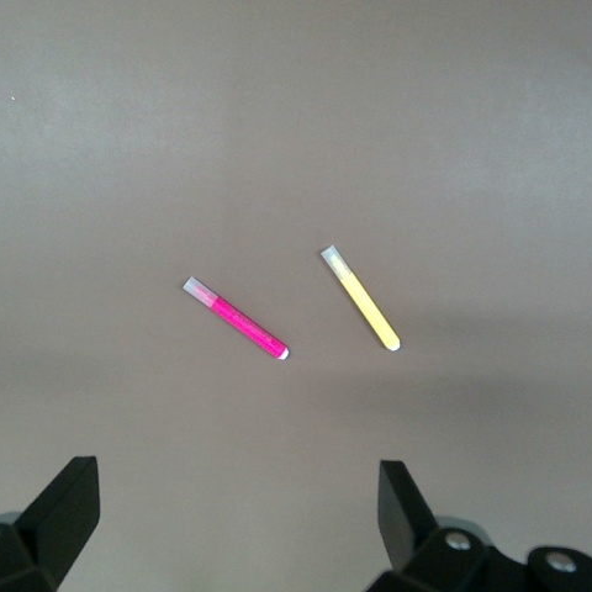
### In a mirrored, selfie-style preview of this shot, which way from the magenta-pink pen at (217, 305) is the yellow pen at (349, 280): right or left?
Left.

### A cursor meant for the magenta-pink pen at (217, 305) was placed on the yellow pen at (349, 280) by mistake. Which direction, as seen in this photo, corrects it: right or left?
Left.

